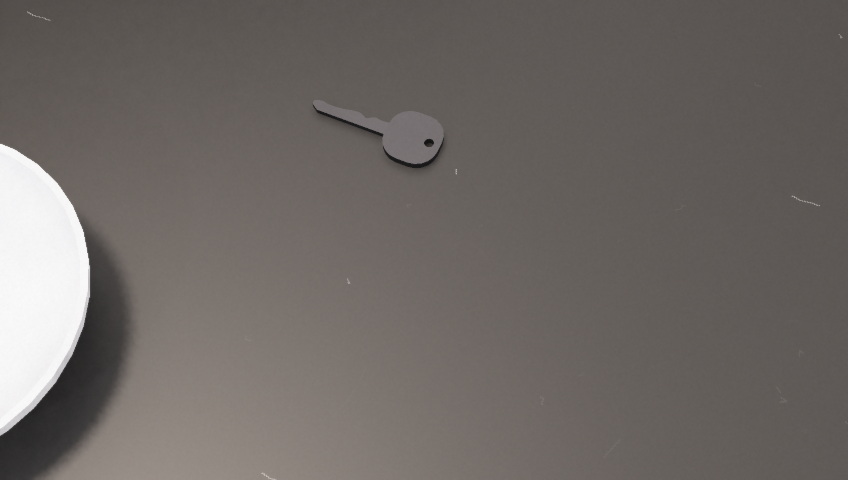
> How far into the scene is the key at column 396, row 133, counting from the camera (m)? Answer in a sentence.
It's 0.554 metres away.
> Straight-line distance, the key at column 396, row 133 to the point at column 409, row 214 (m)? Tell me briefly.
~0.036 metres
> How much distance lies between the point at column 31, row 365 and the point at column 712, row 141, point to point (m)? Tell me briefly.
Roughly 0.282 metres.
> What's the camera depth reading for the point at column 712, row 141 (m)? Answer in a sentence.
That's 0.554 metres.
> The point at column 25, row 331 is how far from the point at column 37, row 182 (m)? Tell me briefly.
Around 0.057 metres, point to point.
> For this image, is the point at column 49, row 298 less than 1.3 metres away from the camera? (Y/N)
Y
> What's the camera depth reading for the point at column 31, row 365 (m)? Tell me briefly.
0.506 metres from the camera.
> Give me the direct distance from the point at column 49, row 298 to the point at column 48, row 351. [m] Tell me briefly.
Roughly 0.024 metres.
